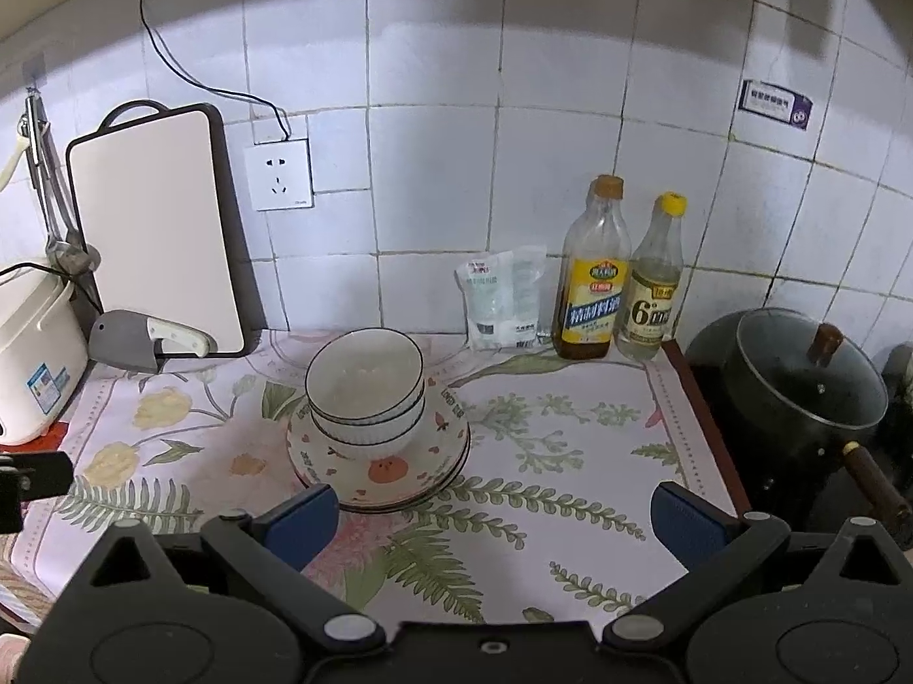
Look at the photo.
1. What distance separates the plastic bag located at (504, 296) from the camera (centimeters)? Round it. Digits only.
64
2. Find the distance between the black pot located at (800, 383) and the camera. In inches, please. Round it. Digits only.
21
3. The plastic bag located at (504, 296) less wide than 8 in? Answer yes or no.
Yes
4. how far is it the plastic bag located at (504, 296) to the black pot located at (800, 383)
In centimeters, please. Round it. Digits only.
41
